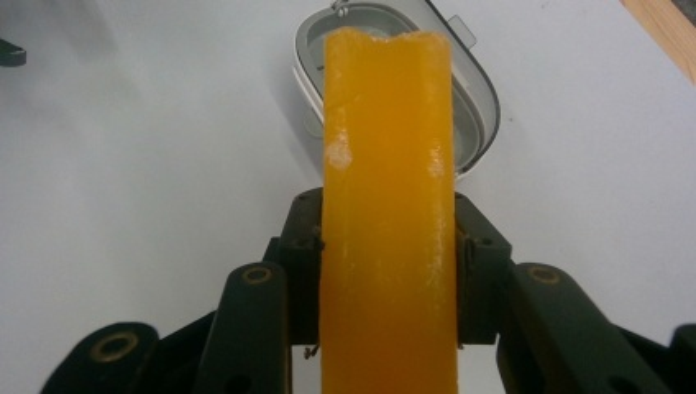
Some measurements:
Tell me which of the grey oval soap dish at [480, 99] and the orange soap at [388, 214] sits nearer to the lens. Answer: The nearer one is the orange soap.
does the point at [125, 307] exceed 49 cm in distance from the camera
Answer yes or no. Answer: No.
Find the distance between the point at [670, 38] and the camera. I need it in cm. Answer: Looks like 27.7 cm.
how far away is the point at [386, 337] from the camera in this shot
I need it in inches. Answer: The camera is 3.0 in from the point at [386, 337].
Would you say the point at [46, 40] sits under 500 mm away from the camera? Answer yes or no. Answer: Yes.
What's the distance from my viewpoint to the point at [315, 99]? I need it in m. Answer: I'd say 0.190 m.
